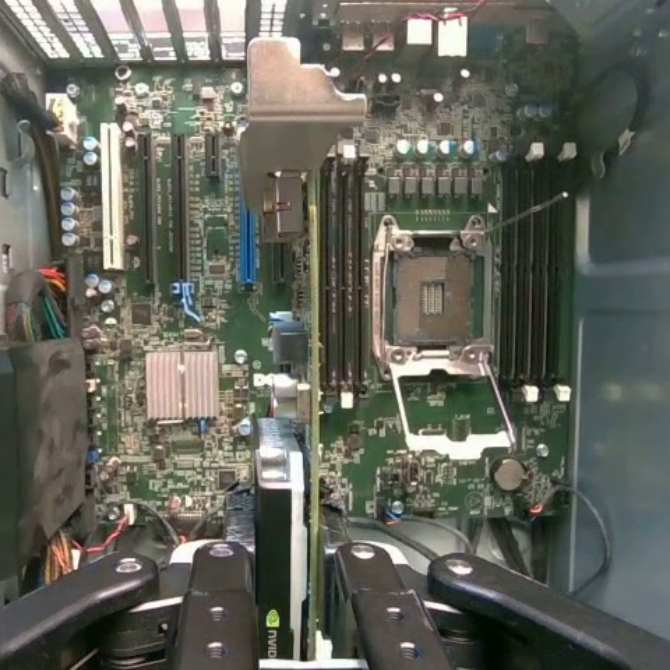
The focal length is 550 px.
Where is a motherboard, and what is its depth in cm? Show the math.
Position in the image: (198, 307)
Edges: (85, 279), (569, 275)
Apparent size = √((569 - 85)² + (279 - 275)²) = 484 px
True size ≈ 30.4 cm
Distance = focal length × true size / apparent size = 550 × 30.4 / 484 = 34.5 cm
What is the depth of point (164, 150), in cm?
33.8
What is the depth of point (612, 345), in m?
0.315
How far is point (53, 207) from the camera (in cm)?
33.4
